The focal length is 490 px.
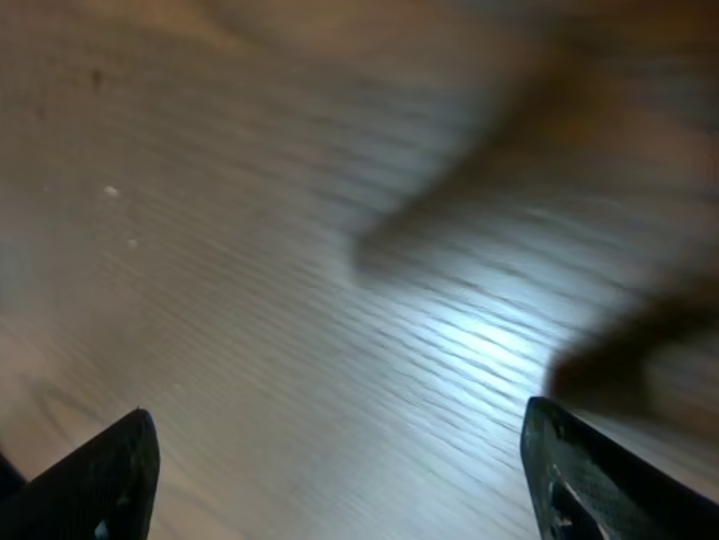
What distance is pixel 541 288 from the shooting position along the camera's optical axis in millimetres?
93

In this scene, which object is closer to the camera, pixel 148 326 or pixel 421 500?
pixel 421 500

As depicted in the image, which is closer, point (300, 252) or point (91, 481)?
point (91, 481)

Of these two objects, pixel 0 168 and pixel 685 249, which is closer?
pixel 685 249

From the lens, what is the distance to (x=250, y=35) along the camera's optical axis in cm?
10.3

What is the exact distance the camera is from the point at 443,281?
103 mm

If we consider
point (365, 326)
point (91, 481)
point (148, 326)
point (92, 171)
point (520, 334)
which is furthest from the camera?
point (148, 326)

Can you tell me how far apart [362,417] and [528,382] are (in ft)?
0.159

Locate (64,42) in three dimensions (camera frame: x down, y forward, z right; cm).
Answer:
(-6.6, 13.6, -8.6)

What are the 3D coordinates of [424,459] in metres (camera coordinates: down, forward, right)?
(0.049, 0.127, 0.016)

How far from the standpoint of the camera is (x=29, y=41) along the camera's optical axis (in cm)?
14.4

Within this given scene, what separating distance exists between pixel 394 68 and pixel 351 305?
2.14 inches

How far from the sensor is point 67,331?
0.215 meters

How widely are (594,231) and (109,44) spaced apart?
127 mm

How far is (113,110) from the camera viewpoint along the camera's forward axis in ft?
0.447

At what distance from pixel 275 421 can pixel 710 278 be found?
121 millimetres

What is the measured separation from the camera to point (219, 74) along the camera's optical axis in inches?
4.39

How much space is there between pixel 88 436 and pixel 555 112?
27.7cm

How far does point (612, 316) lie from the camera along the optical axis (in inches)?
3.47

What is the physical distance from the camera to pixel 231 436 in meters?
0.174

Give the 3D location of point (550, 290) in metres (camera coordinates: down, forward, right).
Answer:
(0.004, 0.092, 0.035)

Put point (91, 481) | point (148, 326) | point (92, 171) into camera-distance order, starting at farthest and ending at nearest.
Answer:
1. point (148, 326)
2. point (92, 171)
3. point (91, 481)

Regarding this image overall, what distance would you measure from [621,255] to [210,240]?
0.101 metres
